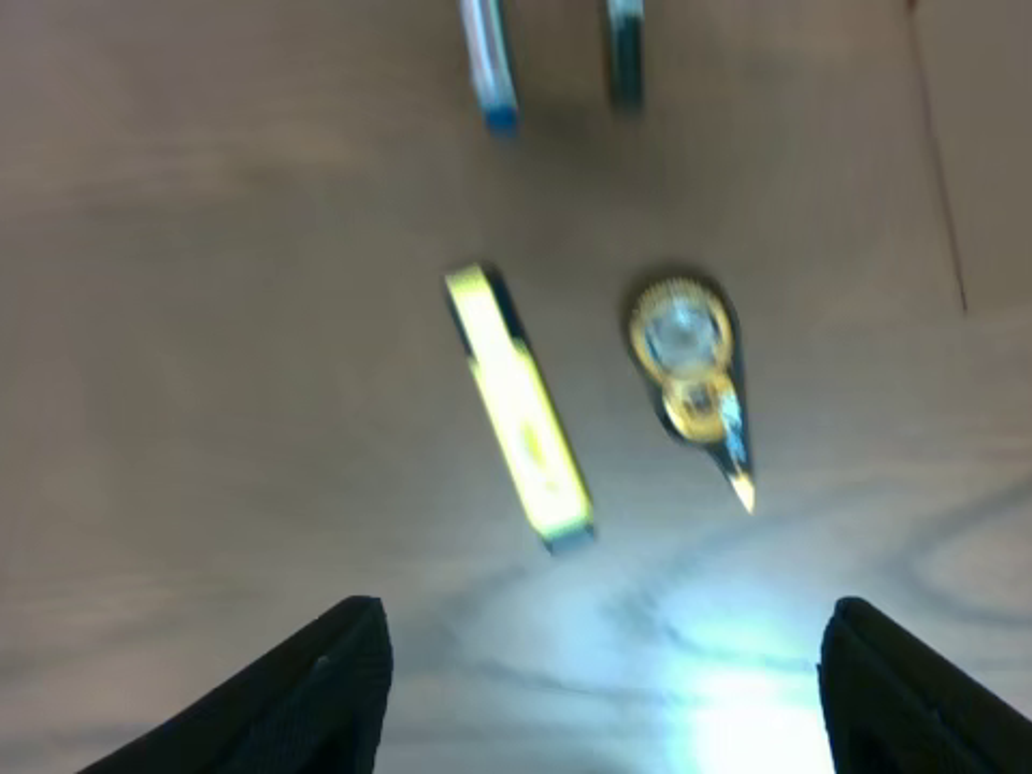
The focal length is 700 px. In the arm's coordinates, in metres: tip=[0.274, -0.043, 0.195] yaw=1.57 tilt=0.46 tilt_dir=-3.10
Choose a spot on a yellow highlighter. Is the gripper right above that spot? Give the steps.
Yellow highlighter: at (553, 493)
Going straight down, the gripper lands at: (606, 469)
Offset right in the image ≈ -0.021 m
Offset up in the image ≈ -0.008 m
Image right, in the arm's axes = (cos(yaw), sin(yaw)) = (cos(1.57), sin(1.57)) = (0.001, 1.000)
Image up, in the arm's axes = (-sin(yaw), cos(yaw)) = (-1.000, 0.001)
Move = offset right * image right + offset up * image up = -0.021 * (0.001, 1.000) + (-0.008) * (-1.000, 0.001) = (0.008, -0.021) m
New position = tip + move = (0.274, -0.043) + (0.008, -0.021) = (0.282, -0.064) m
Distance to move = sqrt(0.008^2 + (-0.021)^2) = 0.022 m
Lined up (within 0.02 m)? 0.022 >= 0.02, so no
